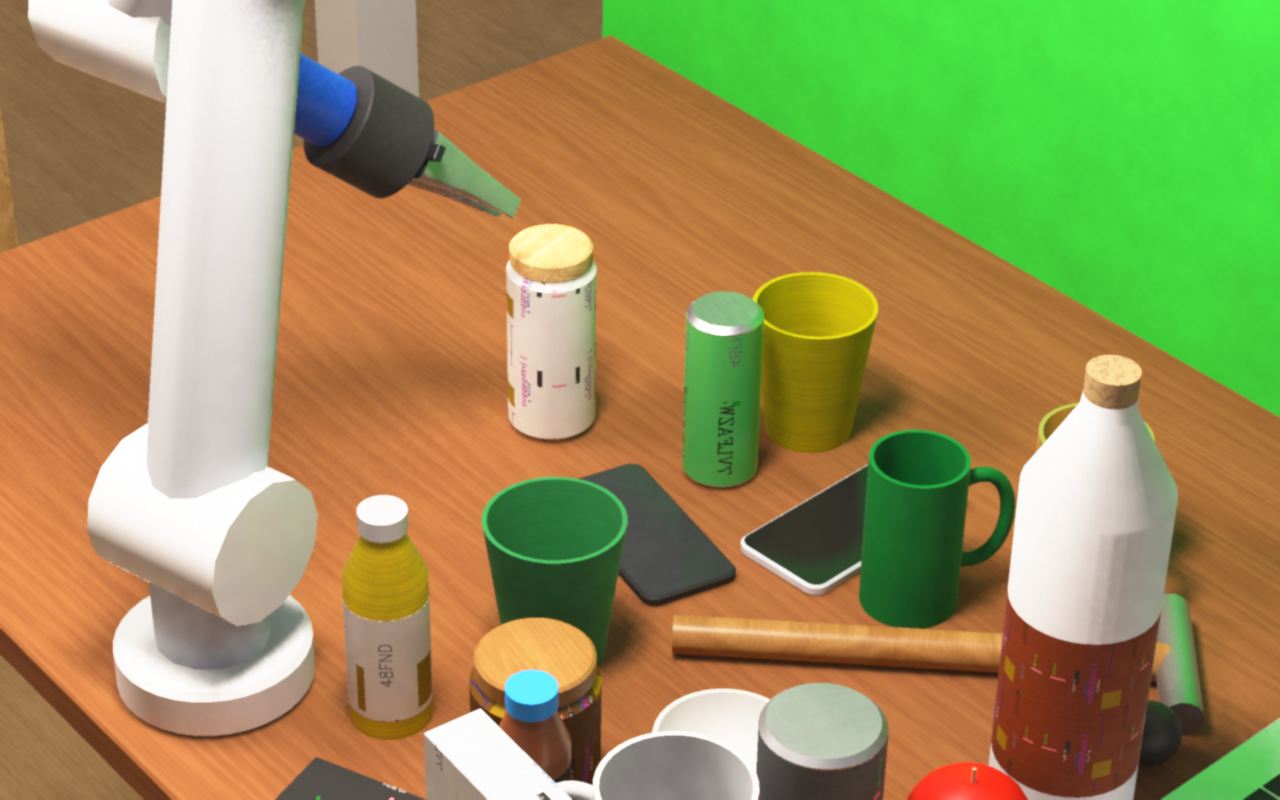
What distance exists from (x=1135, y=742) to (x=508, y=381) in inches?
22.35

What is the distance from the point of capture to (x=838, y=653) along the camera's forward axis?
1.806 meters

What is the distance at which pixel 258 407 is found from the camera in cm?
167.9

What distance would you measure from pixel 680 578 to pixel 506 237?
0.471 m

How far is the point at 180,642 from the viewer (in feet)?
5.723

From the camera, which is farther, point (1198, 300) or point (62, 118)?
point (62, 118)

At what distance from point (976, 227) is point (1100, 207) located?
0.144 m

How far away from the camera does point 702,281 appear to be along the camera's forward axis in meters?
2.206

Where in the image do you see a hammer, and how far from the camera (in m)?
(930, 649), 1.801 m

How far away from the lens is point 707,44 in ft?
8.023

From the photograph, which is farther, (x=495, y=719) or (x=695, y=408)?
(x=695, y=408)

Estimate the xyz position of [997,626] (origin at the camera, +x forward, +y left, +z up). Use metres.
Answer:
(1.855, -0.234, -0.148)

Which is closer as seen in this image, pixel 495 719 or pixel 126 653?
pixel 495 719

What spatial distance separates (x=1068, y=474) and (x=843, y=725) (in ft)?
0.632

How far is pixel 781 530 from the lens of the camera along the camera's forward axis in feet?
6.314

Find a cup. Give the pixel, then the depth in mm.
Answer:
[813,357], 1956 mm

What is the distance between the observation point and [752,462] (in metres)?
1.975

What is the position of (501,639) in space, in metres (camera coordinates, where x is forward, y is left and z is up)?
(1.675, 0.082, -0.142)

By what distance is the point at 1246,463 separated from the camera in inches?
79.22
